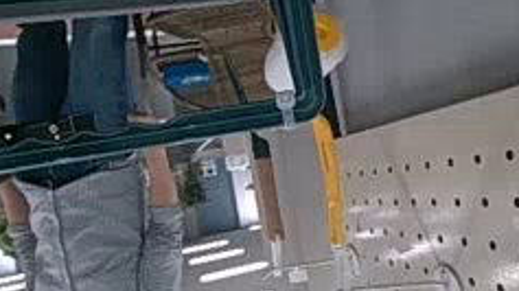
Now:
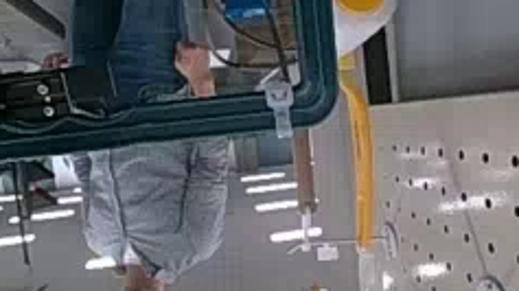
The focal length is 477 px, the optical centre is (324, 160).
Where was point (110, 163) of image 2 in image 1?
[60, 235]
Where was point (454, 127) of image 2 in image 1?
[398, 146]
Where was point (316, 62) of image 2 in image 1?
[309, 75]
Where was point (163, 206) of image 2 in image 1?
[118, 276]
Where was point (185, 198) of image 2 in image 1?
[140, 265]
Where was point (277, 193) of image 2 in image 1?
[222, 261]
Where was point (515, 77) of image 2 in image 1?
[442, 101]
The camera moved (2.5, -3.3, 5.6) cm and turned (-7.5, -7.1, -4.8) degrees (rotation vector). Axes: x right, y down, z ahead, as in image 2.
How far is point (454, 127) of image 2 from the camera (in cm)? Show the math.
Same point in image 1: (398, 146)
Lens distortion: small
With the camera's turn undone = (398, 146) rotated by (7.5, 7.1, 4.8) degrees = (465, 91)
Parallax in y = 91 - 127 = -36 px
Pixels from centre = 91 - 160 = -69 px
Depth = (focal length × move down - pixels from centre × move ahead) / parallax = (477 × (-3.3) - (-69) × 5.6) / (-36) = (-1574.1 - (-386.4)) / (-36) = -1187.7 / (-36) = 33.0 cm
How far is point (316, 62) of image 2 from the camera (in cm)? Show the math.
Same point in image 1: (309, 75)
Lens distortion: small
With the camera's turn undone = (309, 75) rotated by (7.5, 7.1, 4.8) degrees = (379, 10)
Parallax in x = 379 - 316 = 63 px
Pixels from centre = 379 - 324 = 55 px
Depth = (focal length × move right - pixels from centre × move ahead) / parallax = (477 × 2.5 - 55 × 5.6) / 63 = (1192.5 - 308) / 63 = 884.5 / 63 = 14.0 cm
